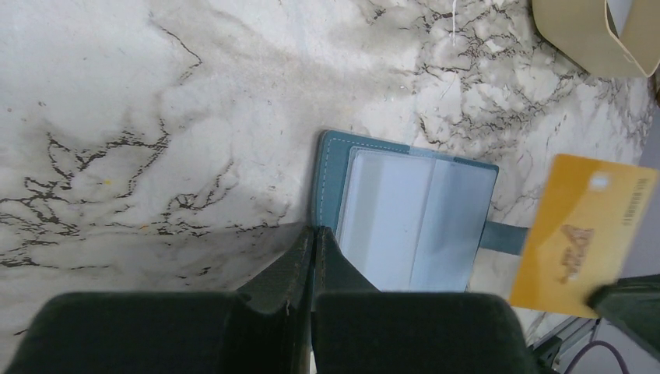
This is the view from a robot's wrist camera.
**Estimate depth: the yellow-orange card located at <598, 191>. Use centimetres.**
16.5 centimetres

